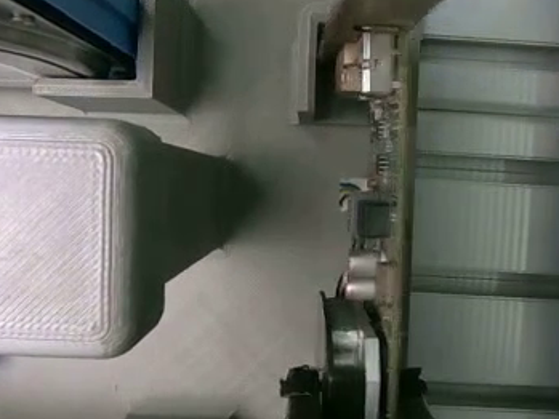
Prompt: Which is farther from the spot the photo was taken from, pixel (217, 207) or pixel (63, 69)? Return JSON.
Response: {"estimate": "pixel (217, 207)"}

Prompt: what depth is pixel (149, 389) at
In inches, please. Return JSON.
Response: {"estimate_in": 8.7}

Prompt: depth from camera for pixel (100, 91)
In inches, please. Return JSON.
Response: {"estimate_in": 7.0}

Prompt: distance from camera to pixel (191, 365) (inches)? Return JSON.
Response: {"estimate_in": 8.7}

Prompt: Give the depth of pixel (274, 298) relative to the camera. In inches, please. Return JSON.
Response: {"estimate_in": 8.6}

